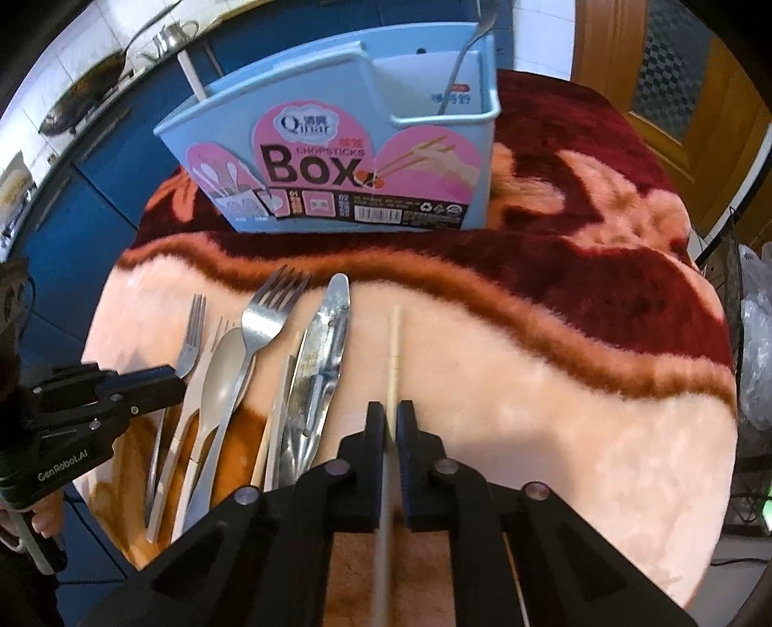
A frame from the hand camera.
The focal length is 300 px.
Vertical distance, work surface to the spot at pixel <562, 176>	0 centimeters.
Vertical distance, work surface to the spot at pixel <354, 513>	5 centimeters.
